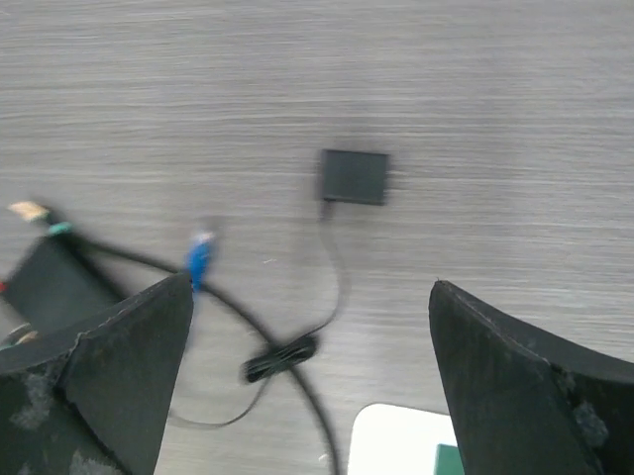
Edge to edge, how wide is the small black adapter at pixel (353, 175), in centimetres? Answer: 4.6 cm.
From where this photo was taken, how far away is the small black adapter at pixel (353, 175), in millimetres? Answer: 289 mm.
